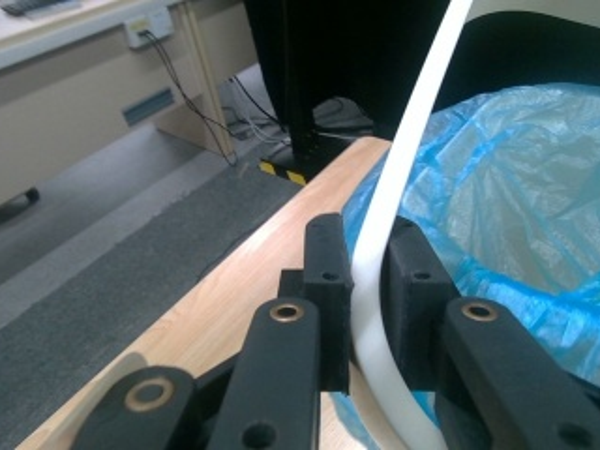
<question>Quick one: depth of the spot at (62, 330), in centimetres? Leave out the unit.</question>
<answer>128.1</answer>
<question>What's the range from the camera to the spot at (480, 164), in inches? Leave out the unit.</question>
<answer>8.7</answer>
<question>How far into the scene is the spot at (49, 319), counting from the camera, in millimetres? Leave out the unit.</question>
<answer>1319</answer>
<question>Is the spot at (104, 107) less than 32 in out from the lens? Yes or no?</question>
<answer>No</answer>
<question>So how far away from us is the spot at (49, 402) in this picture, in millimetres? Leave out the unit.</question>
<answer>1116</answer>
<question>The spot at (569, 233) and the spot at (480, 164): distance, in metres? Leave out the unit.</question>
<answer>0.061</answer>
